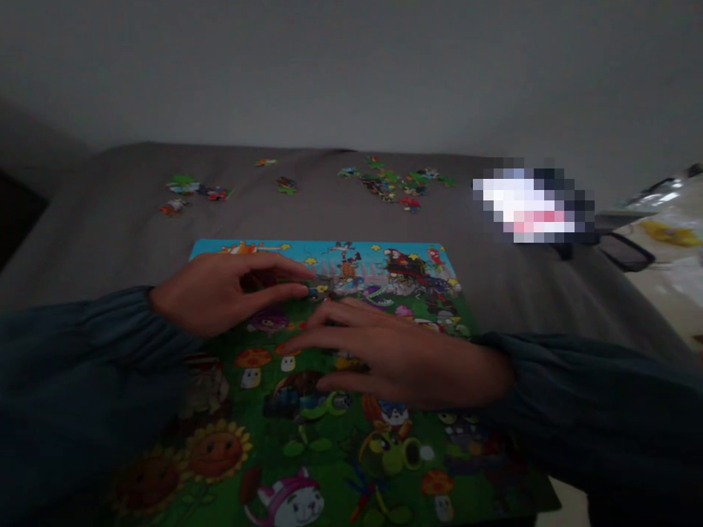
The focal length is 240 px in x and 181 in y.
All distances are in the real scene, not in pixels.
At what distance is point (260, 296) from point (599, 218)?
4.110 feet

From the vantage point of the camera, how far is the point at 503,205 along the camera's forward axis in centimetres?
35.8

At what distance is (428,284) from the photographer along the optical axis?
27.9cm

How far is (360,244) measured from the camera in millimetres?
295

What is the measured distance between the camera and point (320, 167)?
1.211ft

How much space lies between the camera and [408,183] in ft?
1.266

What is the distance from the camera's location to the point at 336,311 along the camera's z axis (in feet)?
0.599

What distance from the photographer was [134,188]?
0.282 metres

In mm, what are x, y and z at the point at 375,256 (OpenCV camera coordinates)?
(28, -11, 289)

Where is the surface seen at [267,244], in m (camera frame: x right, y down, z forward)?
(-0.099, -0.031, 0.273)

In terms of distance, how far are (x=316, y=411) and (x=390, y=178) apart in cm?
39.9

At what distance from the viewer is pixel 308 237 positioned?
288 mm

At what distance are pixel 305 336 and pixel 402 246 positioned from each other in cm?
19.5

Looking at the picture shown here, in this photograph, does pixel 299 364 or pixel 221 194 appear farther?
pixel 221 194

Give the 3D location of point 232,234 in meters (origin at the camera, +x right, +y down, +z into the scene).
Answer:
(-0.141, -0.046, 0.269)

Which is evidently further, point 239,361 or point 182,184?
point 182,184

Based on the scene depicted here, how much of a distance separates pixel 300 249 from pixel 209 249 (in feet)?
0.331

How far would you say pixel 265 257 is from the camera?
171mm

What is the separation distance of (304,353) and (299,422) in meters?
0.063

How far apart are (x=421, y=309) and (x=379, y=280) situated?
59mm

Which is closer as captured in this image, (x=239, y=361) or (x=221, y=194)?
(x=239, y=361)
